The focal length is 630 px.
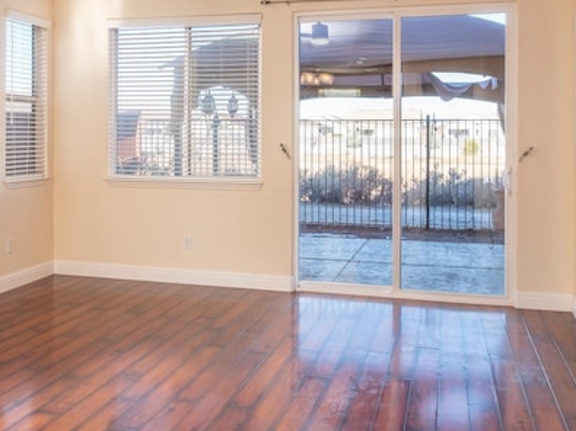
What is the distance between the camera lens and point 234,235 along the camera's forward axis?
551cm

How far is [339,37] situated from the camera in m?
5.27

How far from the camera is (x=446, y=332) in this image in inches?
169

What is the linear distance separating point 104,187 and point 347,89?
2414 mm

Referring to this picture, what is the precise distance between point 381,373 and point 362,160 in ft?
7.36

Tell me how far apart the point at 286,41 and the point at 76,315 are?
2.78 m

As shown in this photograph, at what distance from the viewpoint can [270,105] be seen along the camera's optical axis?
5.34 m

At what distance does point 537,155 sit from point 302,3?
2.23m

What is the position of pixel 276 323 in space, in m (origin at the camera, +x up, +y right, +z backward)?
(-0.76, -0.09, -4.42)

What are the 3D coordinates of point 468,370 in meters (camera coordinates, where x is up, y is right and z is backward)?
(-0.86, 1.00, -3.57)

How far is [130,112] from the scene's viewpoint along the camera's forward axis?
5.74 metres

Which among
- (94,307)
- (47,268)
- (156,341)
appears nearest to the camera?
(156,341)

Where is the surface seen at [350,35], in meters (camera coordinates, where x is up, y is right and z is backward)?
(1.51, 0.52, -5.24)

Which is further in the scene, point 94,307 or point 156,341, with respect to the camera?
point 94,307

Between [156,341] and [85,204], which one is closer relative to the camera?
[156,341]

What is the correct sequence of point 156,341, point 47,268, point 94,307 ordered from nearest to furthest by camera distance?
point 156,341
point 94,307
point 47,268

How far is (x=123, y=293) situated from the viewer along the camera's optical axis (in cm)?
522

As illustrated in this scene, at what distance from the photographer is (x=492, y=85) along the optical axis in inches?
198

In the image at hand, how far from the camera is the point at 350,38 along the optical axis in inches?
207

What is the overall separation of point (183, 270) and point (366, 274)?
1637 millimetres

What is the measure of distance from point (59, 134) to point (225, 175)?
168 centimetres

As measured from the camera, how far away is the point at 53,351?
375 centimetres

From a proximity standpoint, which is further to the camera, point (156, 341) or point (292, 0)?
point (292, 0)
